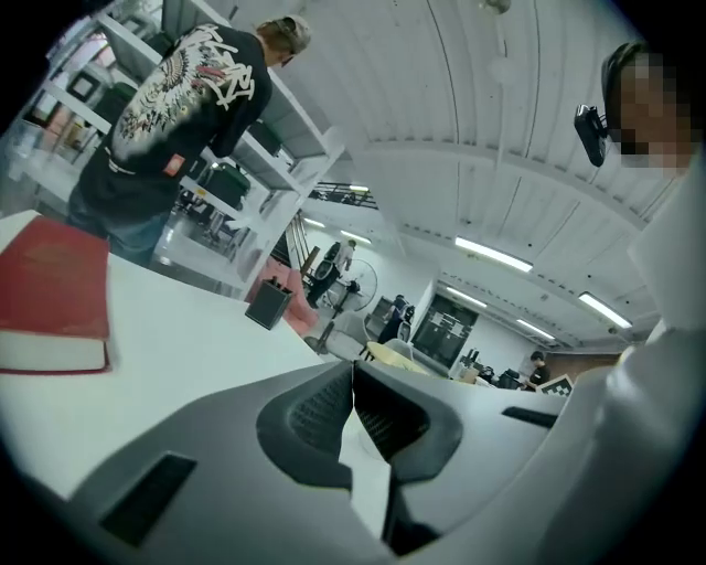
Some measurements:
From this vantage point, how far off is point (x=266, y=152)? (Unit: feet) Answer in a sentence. It's 2.8 feet away.
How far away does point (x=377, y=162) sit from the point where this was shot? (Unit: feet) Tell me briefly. 7.6 feet.
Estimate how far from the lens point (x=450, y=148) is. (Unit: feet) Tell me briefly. Around 4.5 feet.
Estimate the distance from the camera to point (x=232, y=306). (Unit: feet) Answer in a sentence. It's 1.4 feet away.
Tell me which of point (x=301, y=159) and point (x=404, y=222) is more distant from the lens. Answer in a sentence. Point (x=404, y=222), it's more distant.
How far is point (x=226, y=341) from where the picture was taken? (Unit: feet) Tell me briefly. Depth: 0.9 feet.
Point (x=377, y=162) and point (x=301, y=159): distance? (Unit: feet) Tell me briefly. Approximately 4.6 feet.
